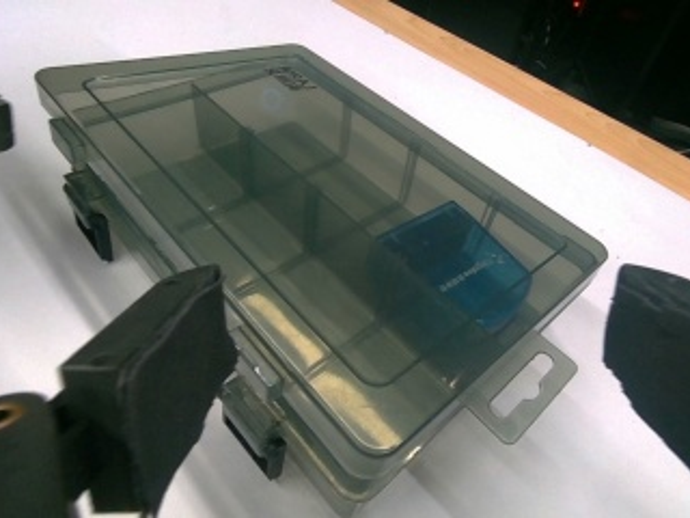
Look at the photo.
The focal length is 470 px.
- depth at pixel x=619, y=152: 35 centimeters
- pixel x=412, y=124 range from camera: 23 centimeters
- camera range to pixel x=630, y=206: 27 centimeters
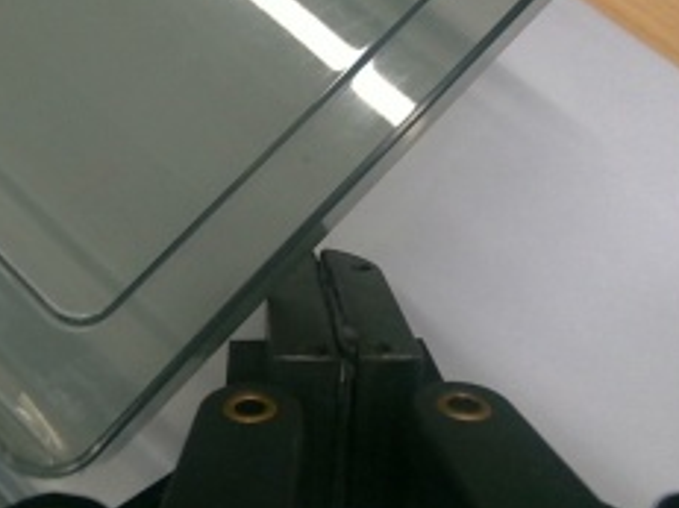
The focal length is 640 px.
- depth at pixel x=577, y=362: 12 centimeters
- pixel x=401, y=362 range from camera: 8 centimeters
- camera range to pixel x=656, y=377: 12 centimeters
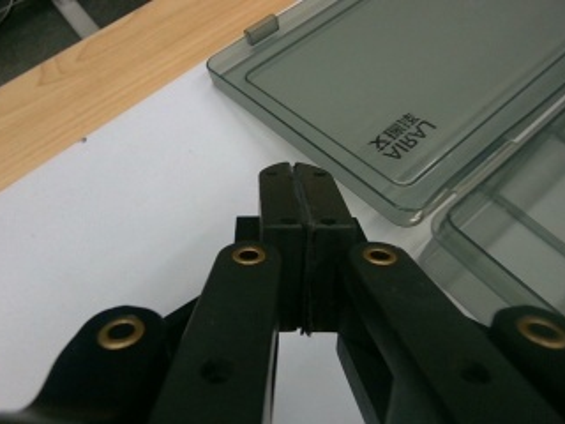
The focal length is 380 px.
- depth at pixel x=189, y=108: 20 centimeters
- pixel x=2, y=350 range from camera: 15 centimeters
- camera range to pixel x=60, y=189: 18 centimeters
